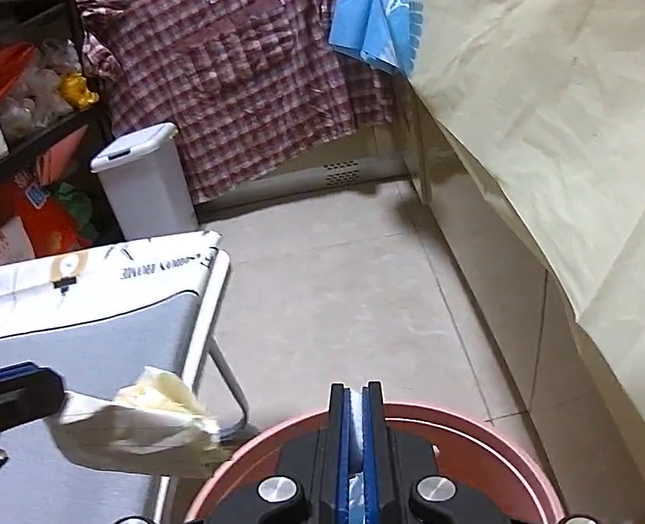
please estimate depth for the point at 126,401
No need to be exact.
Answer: The point at 126,401 sits 0.17m from the camera.
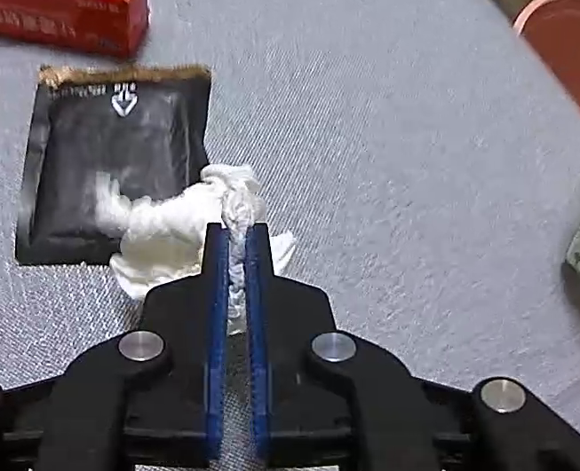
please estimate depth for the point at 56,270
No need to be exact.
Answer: The point at 56,270 sits 0.17m from the camera.
